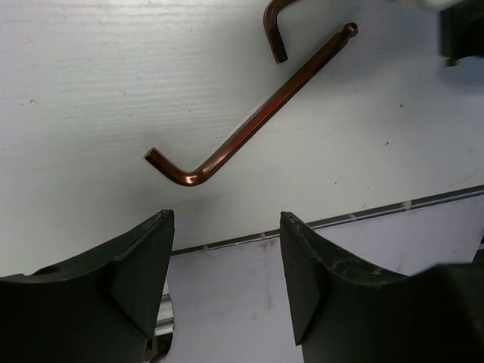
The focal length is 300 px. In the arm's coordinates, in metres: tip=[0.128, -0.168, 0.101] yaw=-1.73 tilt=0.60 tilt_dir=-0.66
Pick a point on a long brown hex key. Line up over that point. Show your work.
Long brown hex key: pixel (193, 178)
Where the gripper would land: (193, 165)
Offset right in the picture ≈ -0.001 m
Offset up in the picture ≈ -0.009 m
Picture right, in the arm's axes = (cos(yaw), sin(yaw)) = (cos(-1.73), sin(-1.73)) = (-0.159, -0.987)
Picture up, in the arm's axes = (-sin(yaw), cos(yaw)) = (0.987, -0.159)
Move = offset right × picture right + offset up × picture up = -0.001 × (-0.159, -0.987) + (-0.009) × (0.987, -0.159) = (-0.009, 0.002) m
New position = tip + move = (0.128, -0.168) + (-0.009, 0.002) = (0.119, -0.166) m
Length of the move = √((-0.009)² + 0.002²) = 0.009 m
Already lined up (within 0.02 m)? 0.009 < 0.02, so yes
